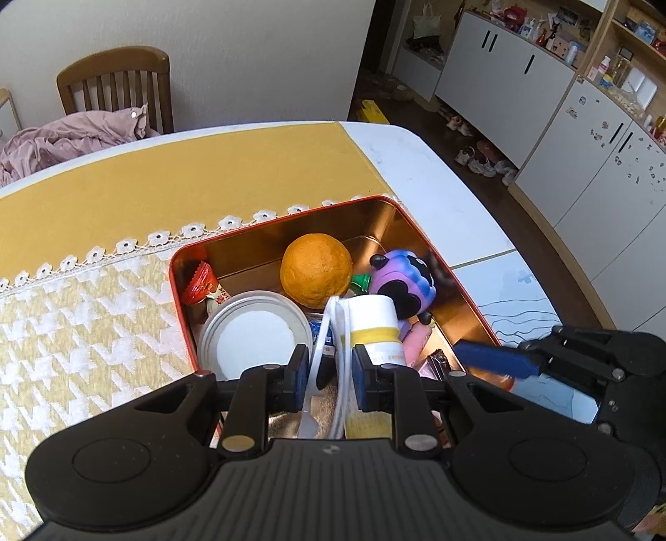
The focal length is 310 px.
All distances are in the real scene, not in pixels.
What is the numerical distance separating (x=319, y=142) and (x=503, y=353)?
13.16 inches

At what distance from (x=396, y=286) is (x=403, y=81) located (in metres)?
2.823

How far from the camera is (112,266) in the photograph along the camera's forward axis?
236 mm

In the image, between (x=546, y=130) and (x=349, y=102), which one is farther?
(x=546, y=130)

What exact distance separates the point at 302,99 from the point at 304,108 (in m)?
0.040

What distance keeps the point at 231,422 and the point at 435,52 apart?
2.888m

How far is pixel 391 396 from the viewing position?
100 mm

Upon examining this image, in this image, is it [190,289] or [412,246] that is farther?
[412,246]

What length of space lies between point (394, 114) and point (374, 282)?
88.31 inches

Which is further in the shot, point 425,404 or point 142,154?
point 142,154

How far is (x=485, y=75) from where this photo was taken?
1.573m

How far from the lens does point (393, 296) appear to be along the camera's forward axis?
0.209 metres

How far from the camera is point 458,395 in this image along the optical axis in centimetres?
8.0

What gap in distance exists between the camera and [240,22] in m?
0.698

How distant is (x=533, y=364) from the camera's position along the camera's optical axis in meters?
0.143

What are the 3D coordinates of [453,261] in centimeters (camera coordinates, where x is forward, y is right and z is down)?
(31.3, 13.1, -1.8)

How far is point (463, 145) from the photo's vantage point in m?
1.962

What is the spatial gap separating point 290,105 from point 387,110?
130.3 cm

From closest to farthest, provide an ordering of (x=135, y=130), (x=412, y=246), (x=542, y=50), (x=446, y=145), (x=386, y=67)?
(x=412, y=246) → (x=135, y=130) → (x=542, y=50) → (x=446, y=145) → (x=386, y=67)

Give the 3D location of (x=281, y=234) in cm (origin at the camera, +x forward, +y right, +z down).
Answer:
(22.9, -3.7, -3.2)

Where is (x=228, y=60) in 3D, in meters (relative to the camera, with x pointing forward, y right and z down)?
(0.800, -0.333, -0.715)

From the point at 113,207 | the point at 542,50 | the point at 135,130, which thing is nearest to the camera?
the point at 113,207

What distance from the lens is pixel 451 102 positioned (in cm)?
195.7
